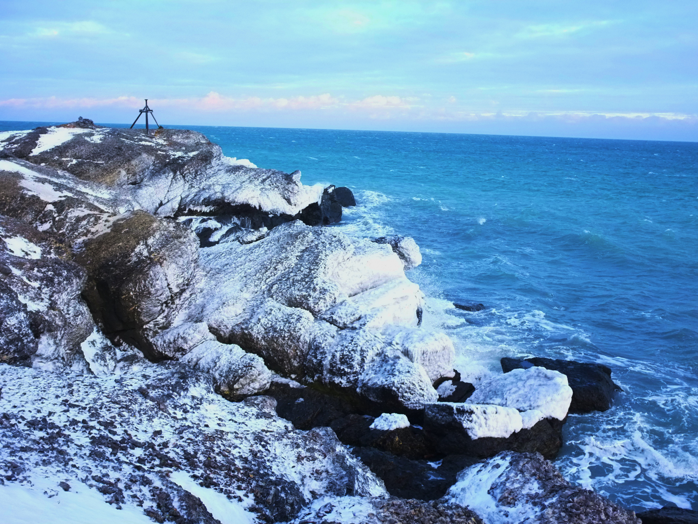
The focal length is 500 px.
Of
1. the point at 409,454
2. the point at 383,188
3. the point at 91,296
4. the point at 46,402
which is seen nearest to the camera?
the point at 46,402

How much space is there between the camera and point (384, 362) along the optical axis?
13795 millimetres

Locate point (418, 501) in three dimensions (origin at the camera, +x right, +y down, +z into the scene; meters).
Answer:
(1.08, 3.70, 7.76)

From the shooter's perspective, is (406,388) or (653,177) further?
(653,177)

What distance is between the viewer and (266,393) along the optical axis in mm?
13685

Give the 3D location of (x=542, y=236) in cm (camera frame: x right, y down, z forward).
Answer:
(1449, -187, 3785)

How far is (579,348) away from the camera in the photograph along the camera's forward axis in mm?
19615

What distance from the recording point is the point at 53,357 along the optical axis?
1200 centimetres

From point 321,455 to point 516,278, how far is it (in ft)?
67.3

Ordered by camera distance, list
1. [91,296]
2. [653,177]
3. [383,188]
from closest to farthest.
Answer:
[91,296], [383,188], [653,177]

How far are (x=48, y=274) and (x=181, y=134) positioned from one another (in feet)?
75.0

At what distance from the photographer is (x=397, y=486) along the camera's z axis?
10.5 metres

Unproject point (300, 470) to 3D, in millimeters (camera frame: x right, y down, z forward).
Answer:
(-924, 3960, 9460)

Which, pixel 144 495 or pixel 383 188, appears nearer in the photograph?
pixel 144 495

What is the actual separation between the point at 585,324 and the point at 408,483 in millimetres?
14540

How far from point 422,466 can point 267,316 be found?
6260 millimetres

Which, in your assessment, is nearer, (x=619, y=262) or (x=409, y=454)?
(x=409, y=454)

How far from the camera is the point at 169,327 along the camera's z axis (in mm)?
15287

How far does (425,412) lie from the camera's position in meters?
12.4

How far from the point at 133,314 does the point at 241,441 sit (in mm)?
6882

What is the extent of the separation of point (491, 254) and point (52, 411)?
1103 inches

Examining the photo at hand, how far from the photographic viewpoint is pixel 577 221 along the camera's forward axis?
42.3 metres

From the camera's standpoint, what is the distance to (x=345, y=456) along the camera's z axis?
10.1 meters
